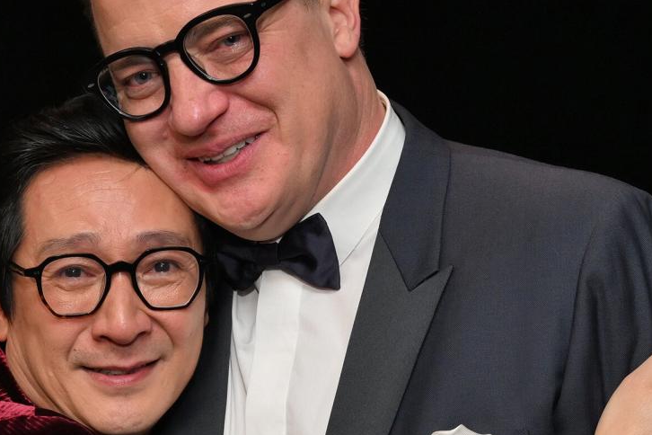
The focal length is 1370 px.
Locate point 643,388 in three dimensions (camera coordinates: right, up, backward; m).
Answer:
(0.46, -0.25, -2.04)

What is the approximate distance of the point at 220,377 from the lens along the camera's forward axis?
241cm

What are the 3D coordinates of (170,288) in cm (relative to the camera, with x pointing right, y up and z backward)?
(-26, -12, -232)

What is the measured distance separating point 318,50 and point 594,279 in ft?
1.87

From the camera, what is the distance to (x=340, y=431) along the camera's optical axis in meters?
2.16

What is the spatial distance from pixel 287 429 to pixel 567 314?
504 mm

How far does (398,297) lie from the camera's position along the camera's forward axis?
2.19 meters

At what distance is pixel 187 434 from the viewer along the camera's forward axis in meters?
2.38

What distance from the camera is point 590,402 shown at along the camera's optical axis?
2094mm

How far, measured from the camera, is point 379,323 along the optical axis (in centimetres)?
219

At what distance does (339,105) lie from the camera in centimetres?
226

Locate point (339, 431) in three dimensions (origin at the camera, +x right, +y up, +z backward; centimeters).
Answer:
(2, -34, -216)

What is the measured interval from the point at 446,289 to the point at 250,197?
35 centimetres

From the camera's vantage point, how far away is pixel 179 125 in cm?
214

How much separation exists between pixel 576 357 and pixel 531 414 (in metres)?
0.11

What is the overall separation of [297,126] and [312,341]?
375 millimetres

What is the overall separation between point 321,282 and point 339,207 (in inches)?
5.4

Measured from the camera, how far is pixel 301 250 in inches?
89.7
